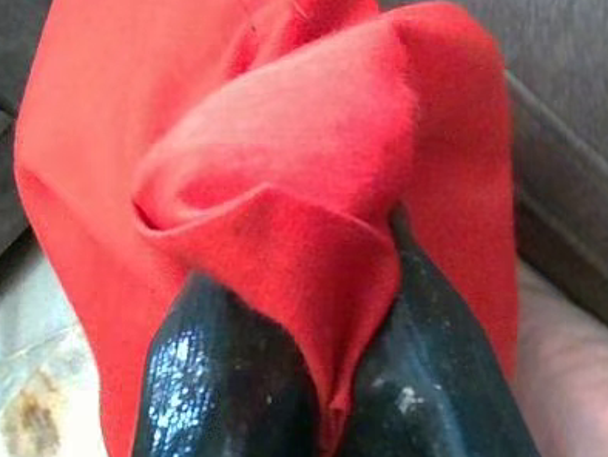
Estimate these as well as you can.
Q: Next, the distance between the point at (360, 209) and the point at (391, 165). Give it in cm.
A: 0.7 centimeters
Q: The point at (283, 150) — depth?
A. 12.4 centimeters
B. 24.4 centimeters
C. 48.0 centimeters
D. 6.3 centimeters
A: D.
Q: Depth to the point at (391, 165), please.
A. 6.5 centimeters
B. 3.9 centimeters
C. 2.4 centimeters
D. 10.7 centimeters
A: A.
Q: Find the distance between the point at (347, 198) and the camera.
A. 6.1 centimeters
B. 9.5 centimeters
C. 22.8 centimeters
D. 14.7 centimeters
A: A.
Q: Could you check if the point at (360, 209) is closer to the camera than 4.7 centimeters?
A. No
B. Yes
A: A.
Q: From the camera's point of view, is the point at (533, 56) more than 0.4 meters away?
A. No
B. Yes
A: A.
